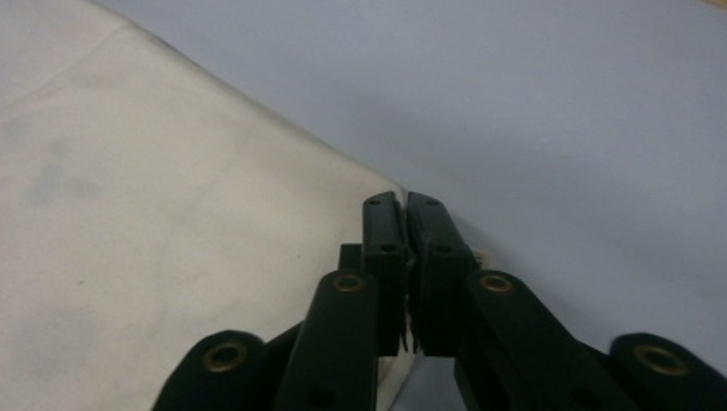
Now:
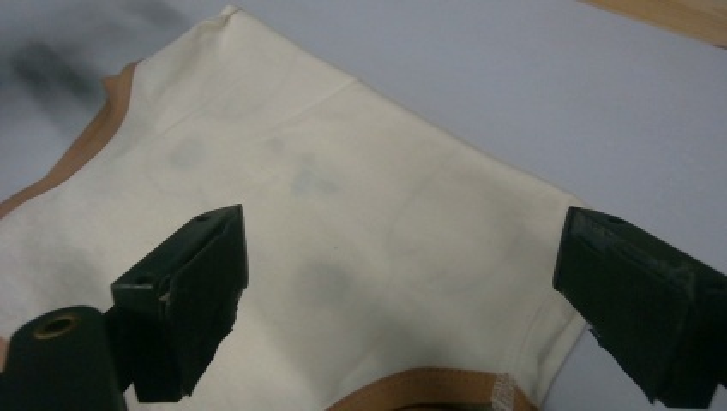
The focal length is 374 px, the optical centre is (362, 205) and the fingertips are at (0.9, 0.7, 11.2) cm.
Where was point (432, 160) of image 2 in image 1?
[230, 139]
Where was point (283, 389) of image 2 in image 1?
out of view
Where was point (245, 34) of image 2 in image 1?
out of view
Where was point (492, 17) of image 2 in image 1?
out of view
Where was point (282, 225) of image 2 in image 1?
[6, 254]
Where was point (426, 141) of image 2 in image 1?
[217, 114]
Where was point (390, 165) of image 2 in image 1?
[172, 150]
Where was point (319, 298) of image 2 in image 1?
[48, 366]
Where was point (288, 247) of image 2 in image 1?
[11, 288]
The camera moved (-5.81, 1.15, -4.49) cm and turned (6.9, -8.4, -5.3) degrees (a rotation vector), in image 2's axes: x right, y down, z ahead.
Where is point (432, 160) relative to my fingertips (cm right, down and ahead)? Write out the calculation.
Match in image 1: (230, 139)
Lens distortion: small
Without the rotation = (230, 139) rotated by (-6.9, 8.4, 5.3) degrees = (295, 178)
Parallax in x = 295 - 432 = -137 px
Pixels from centre = 295 - 362 = -67 px
Depth = (focal length * move right - pixels from centre * move ahead) / parallax = (374 * (-5.81) - (-67) * (-4.49)) / (-137) = (-2172.94 - 300.83) / (-137) = -2473.77 / (-137) = 18.1 cm
Right of the camera = (x - centre x) * depth / focal length = (432 - 362) * 18.1 / 374 = 3.4 cm
Down from the camera = (y - centre y) * depth / focal length = (160 - 205) * 18.1 / 374 = -2.2 cm
Offset = (right, down, depth) - fingertips = (3.4, -2.2, 18.1) - (0.9, 0.7, 11.2) = (2.5, -2.9, 6.9) cm
Between the fingers? no
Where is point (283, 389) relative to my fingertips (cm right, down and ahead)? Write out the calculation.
Match in image 1: out of view, so can't triangulate
Estimated depth ≈ 13.7 cm
Right of the camera = (x - centre x) * depth / focal length = (283 - 362) * 13.7 / 374 = -2.9 cm
Down from the camera = (y - centre y) * depth / focal length = (389 - 205) * 13.7 / 374 = 6.7 cm
Offset = (right, down, depth) - fingertips = (-2.9, 6.7, 13.7) - (0.9, 0.7, 11.2) = (-3.8, 6.0, 2.5) cm
Between the fingers? no
